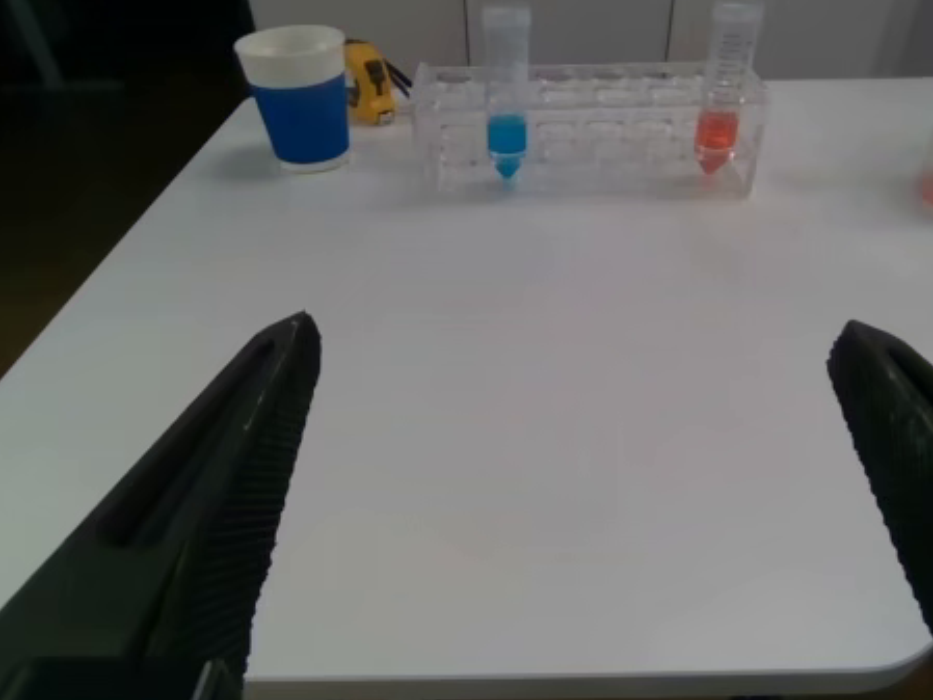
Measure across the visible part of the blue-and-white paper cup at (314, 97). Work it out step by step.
Physical span ≈ 6.4 cm
Edges: (256, 100), (346, 96)
Apparent span = √((346 − 256)² + (100 − 96)²) = 90 px
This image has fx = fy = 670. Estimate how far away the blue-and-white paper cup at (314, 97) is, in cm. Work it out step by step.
Distance from the camera = focal length × physical span / apparent span = 670 × 6.4 / 90 = 47.6 cm
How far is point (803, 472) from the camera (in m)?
0.287
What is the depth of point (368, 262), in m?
0.424
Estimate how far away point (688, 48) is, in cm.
129.2
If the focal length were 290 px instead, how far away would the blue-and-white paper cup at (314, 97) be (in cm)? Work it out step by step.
Distance from the camera = focal length × physical span / apparent span = 290 × 6.4 / 90 = 20.6 cm
